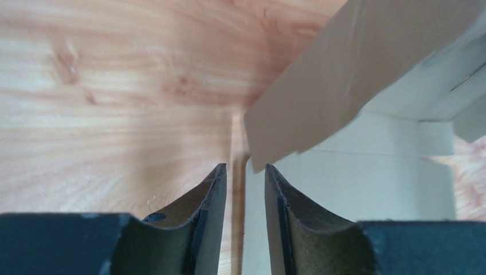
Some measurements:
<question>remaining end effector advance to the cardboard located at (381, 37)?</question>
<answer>approximately 3.2cm</answer>
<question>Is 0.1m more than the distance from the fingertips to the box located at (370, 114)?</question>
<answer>no</answer>
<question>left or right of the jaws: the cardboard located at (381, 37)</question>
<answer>right</answer>
